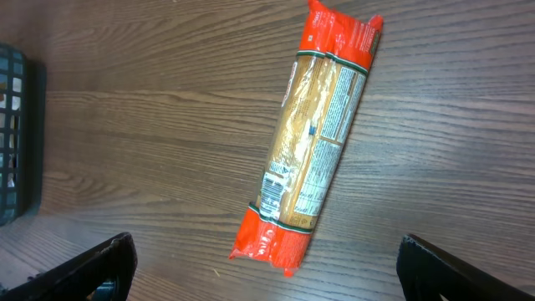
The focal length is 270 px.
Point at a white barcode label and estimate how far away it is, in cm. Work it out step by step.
Pixel: (272, 191)
Endpoints: (267, 216), (275, 175)
Size in pixels = sqrt((275 - 267)**2 + (216 - 175)**2) = 42 px
Physical size ~ 4.4 cm
Distance = focal length * physical size / size in pixels = 270 * 4.4 / 42 = 28.3 cm
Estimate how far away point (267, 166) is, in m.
0.299
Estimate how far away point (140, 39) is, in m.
0.461
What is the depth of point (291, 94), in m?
0.293
